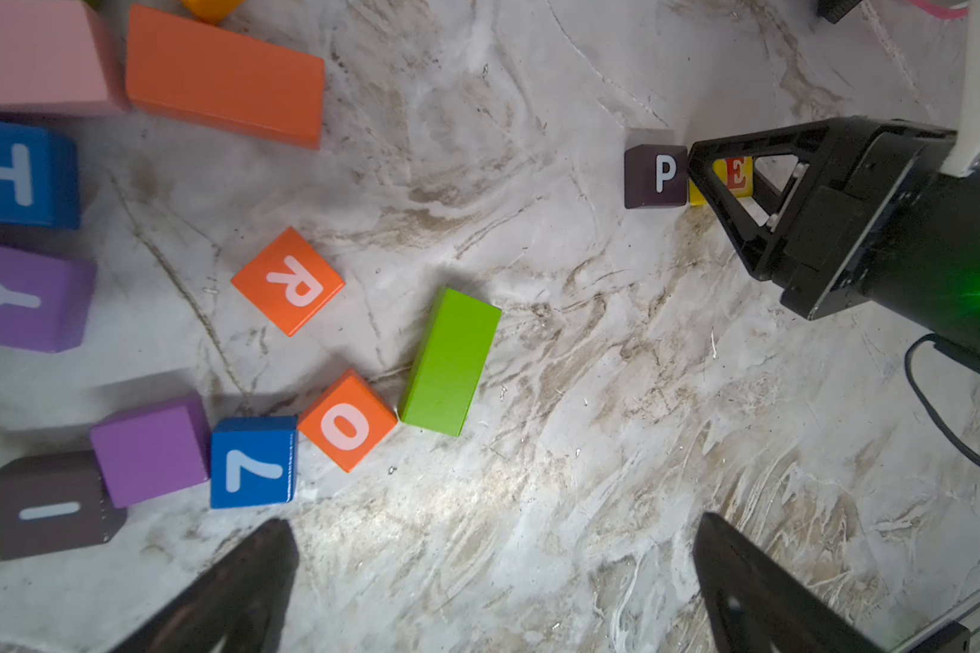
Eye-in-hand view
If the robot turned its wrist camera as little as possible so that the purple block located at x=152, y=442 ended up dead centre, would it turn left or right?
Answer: Left.
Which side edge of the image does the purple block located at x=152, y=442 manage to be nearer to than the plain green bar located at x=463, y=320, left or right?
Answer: Left.
